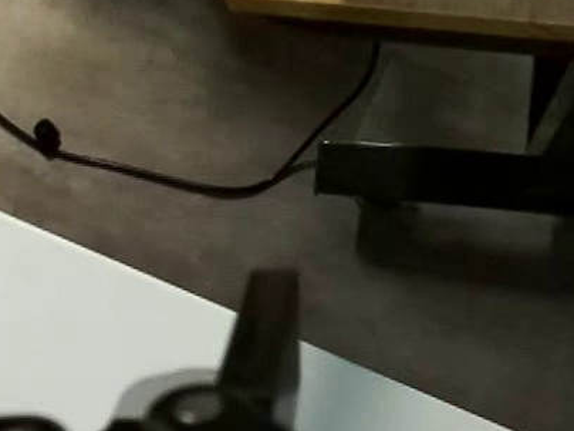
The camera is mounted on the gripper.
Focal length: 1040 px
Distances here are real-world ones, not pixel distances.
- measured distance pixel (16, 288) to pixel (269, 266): 2.8 ft
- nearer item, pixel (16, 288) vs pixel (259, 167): pixel (16, 288)
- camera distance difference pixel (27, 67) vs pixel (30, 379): 3.1 ft
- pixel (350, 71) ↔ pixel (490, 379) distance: 1.6 ft
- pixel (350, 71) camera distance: 4.9 ft
